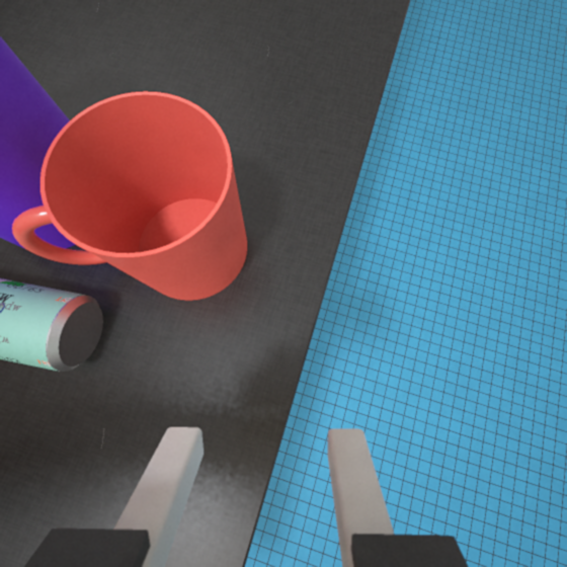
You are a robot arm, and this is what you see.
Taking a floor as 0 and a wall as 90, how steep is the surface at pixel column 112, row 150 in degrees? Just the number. 89
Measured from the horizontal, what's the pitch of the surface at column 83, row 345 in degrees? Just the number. 90
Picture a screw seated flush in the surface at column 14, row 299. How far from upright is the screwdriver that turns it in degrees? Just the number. 30
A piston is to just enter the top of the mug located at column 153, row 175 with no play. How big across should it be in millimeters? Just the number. 92
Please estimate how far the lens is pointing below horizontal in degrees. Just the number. 75
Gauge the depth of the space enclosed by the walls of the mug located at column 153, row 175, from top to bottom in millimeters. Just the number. 106
